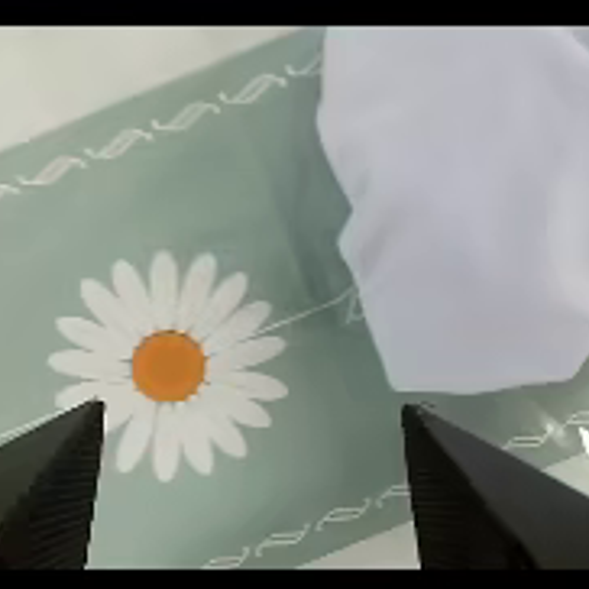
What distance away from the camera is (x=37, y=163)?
37.4 cm

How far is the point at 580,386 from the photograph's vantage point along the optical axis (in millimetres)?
427

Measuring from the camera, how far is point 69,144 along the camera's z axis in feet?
1.230

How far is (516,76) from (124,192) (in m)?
0.204

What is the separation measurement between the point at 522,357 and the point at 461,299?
0.048 m

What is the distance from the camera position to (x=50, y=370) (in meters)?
0.388

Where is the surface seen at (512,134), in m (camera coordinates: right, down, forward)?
(0.111, -0.081, 0.401)

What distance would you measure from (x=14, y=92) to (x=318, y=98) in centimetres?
14.7

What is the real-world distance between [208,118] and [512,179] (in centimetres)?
15.8

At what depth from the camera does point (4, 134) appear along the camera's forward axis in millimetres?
370

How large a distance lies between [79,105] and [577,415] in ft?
1.009

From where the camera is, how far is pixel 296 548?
422mm

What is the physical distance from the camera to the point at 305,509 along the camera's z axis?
419mm

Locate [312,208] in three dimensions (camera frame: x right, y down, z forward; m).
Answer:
(0.009, -0.043, 0.394)

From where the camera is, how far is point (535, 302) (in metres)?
0.417

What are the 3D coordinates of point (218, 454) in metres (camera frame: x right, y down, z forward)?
(-0.040, 0.085, 0.408)

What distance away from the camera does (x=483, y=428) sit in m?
0.423
